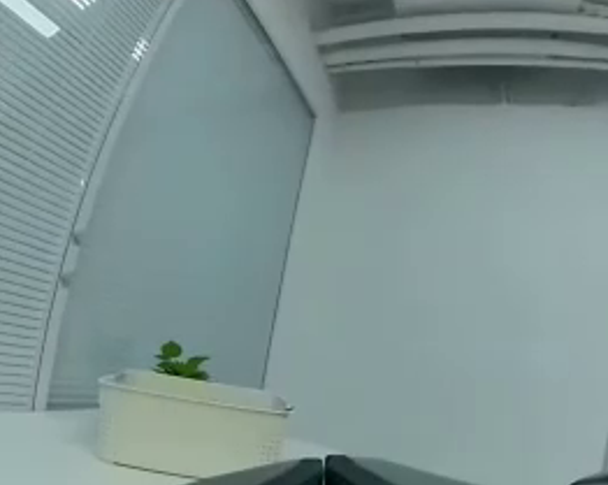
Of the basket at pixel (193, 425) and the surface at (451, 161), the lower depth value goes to the basket at pixel (193, 425).
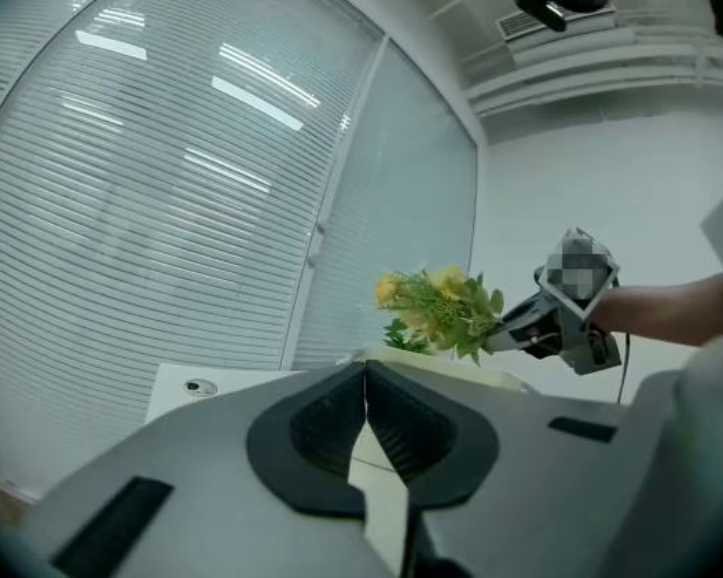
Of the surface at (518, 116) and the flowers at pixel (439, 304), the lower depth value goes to the flowers at pixel (439, 304).
